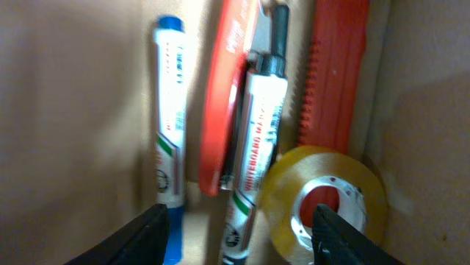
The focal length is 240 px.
The left/right gap between the gripper fingers and the tape roll near (312, 168) measures 3.4 cm right.
The along-axis distance from the fingertips to the tape roll near (312, 168) works out to 1.6 cm.
